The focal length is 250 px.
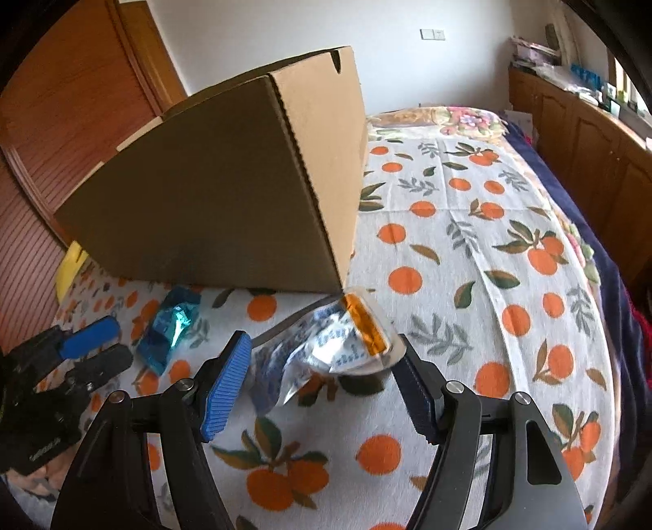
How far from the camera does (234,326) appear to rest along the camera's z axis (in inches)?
6.15

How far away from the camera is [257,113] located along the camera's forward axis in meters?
0.069

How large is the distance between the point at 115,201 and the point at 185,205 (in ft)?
0.198

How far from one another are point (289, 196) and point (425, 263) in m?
0.099

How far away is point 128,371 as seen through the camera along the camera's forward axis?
15.1 cm

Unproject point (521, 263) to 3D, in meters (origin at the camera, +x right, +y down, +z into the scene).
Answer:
(0.136, -0.004, 0.128)

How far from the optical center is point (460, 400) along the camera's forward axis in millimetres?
63

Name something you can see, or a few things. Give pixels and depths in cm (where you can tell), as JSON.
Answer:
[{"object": "orange-print cloth", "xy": [468, 252], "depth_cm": 14.5}, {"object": "orange band", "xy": [365, 324]}, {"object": "teal packet", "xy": [169, 328], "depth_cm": 15.2}, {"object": "wooden door", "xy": [82, 81]}]

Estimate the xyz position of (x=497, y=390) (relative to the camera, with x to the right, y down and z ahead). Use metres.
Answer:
(0.089, 0.060, 0.092)

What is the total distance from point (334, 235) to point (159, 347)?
143mm

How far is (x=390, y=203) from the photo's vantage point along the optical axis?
193mm

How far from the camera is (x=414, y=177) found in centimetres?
20.8

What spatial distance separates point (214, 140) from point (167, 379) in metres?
0.155

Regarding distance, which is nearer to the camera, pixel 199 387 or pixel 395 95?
pixel 199 387

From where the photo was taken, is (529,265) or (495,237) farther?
(495,237)

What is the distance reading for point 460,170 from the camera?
7.92 inches

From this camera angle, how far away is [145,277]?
20.7cm

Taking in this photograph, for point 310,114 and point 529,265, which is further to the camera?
point 529,265
